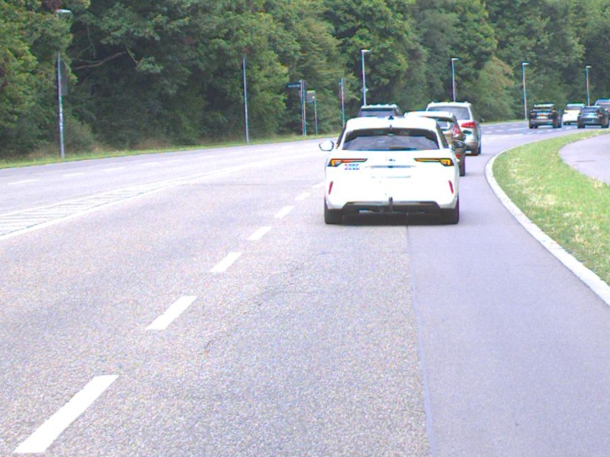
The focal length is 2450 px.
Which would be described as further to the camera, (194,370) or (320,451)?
(194,370)

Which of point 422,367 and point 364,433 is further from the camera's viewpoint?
point 422,367

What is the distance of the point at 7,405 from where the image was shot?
12.6 m

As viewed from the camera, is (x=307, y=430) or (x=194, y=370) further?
(x=194, y=370)

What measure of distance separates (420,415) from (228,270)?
34.6ft

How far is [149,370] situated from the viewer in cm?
1404

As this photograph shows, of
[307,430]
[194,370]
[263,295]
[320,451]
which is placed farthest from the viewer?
[263,295]

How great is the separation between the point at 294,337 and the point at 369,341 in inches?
27.1

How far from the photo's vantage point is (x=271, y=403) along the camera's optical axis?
12.5 meters

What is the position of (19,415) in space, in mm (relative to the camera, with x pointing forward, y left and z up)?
(12076, 1391, -903)

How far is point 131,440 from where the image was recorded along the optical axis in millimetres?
11195

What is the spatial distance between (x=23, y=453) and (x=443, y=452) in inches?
71.9

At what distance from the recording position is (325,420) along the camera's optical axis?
1180 centimetres

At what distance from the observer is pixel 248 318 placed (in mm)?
17361

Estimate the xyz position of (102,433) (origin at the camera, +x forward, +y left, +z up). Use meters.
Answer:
(11.42, 0.94, -0.94)

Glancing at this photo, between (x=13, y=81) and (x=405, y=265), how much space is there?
189ft

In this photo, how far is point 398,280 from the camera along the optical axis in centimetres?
2094

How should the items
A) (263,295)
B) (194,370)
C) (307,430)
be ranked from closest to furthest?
(307,430) → (194,370) → (263,295)

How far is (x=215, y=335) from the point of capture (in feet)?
52.9

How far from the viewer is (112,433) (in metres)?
11.4

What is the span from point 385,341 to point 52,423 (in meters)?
4.18

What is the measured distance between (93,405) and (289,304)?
249 inches

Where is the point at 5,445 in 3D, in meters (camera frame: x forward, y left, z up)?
(11.03, 1.33, -0.96)
